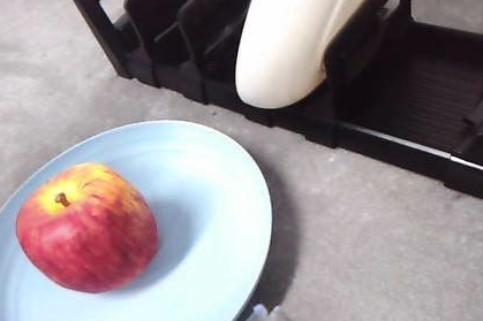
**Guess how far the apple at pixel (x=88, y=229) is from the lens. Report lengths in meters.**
0.276

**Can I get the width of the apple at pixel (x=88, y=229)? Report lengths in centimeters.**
6.9

